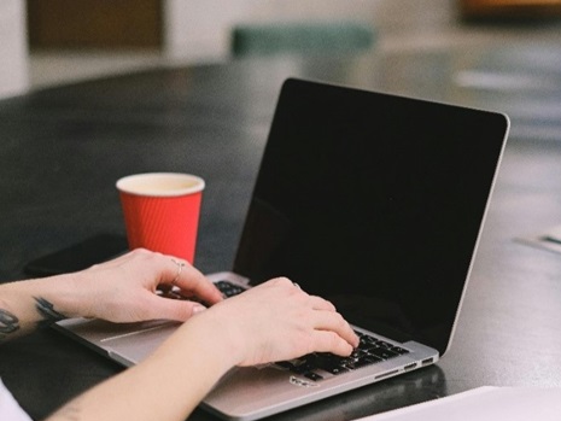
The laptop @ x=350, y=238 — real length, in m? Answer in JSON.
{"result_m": 0.36}
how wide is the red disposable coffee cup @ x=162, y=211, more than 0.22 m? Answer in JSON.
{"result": false}
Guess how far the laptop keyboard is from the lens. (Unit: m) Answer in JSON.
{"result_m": 1.32}
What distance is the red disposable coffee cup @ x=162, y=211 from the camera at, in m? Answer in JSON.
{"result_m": 1.54}
